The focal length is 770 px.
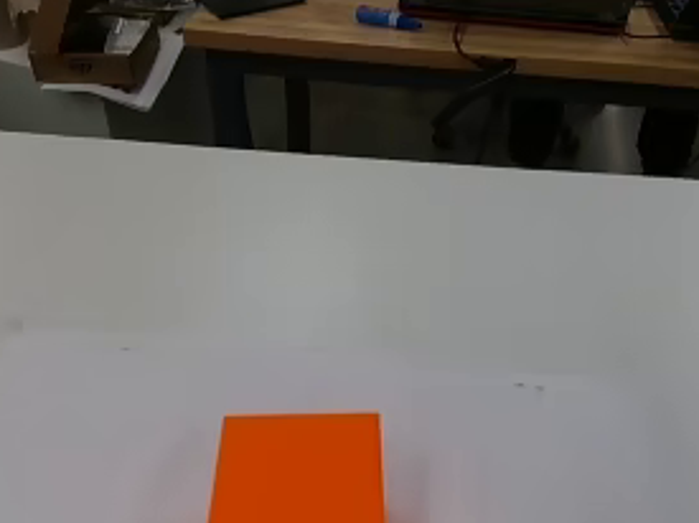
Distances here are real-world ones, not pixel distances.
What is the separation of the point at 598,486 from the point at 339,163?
1.290ft

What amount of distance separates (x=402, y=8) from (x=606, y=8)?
12.70 inches

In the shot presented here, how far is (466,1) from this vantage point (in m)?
1.26

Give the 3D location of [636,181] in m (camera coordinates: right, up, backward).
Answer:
(0.269, 0.075, -0.726)

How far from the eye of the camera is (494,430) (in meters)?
0.51

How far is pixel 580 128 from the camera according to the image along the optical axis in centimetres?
246.8

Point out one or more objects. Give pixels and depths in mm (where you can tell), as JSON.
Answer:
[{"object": "orange cube", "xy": [298, 488]}, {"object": "wooden desk", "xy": [321, 26], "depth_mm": 1283}]

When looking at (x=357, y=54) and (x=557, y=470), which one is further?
(x=357, y=54)

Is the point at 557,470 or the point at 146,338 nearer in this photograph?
the point at 557,470

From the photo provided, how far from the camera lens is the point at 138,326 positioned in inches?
22.96

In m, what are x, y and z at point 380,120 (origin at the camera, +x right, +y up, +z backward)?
(0.101, 0.467, -2.551)

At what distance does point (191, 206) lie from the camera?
27.42 inches

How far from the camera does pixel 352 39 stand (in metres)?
1.25

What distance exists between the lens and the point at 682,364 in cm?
55.7

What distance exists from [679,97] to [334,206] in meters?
0.75

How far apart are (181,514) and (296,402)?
106mm

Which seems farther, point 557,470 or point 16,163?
point 16,163

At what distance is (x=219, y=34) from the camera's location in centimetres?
127.5
